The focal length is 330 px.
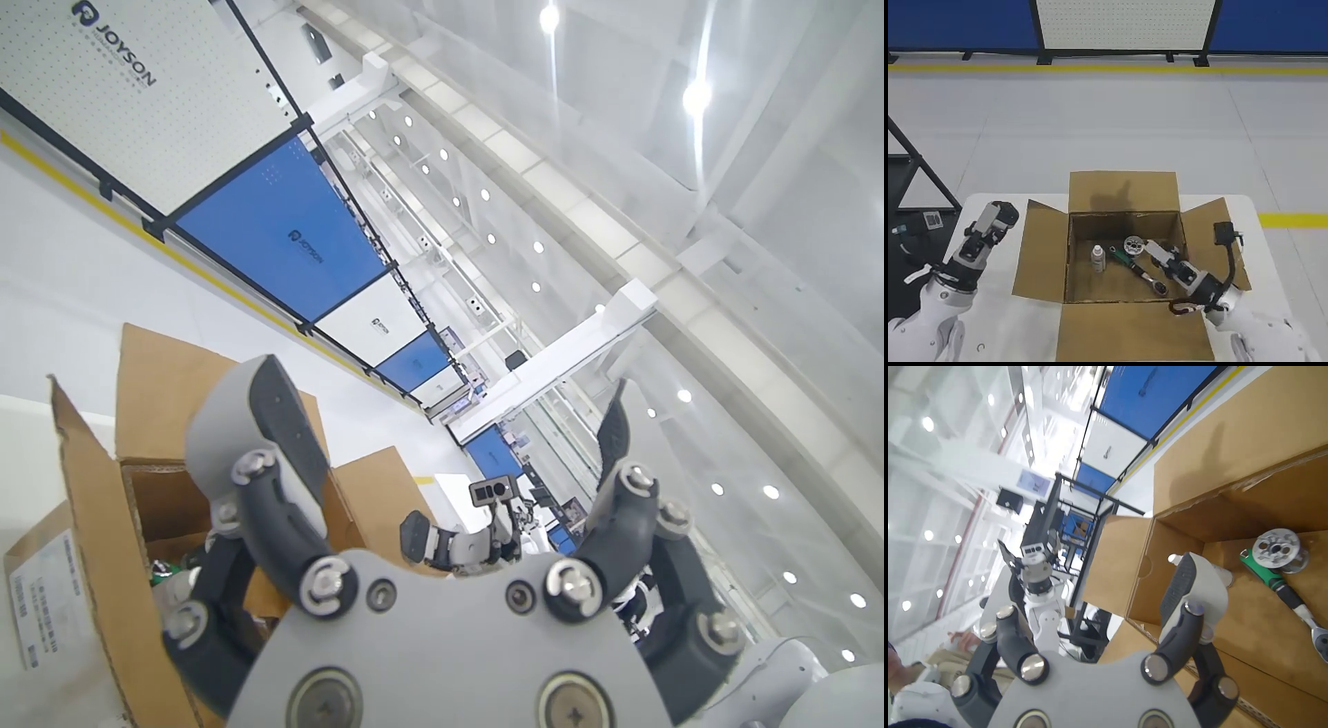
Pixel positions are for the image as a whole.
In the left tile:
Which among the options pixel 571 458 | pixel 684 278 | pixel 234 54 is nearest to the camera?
pixel 234 54

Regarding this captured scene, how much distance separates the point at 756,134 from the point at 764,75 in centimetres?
57.9

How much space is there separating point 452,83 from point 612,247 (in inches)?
180.31

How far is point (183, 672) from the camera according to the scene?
5.5 cm

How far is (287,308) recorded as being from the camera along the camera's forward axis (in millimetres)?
2812

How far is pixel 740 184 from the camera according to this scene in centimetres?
355.7

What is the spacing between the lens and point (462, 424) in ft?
20.485

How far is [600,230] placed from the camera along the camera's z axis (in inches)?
200.71

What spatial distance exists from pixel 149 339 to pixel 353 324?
3233 mm

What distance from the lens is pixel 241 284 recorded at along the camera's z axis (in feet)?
8.146

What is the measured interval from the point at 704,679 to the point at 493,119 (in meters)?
7.505

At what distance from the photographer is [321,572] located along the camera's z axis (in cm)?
5.7

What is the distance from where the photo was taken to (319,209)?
2309mm

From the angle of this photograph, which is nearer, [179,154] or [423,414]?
[179,154]

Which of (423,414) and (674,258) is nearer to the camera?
(674,258)

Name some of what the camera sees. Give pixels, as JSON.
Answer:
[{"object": "white paper label", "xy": [41, 607]}]

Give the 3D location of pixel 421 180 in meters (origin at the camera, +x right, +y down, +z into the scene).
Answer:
(-0.721, -4.483, 7.995)

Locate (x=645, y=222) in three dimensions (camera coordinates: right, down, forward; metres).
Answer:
(2.868, -2.085, 4.767)
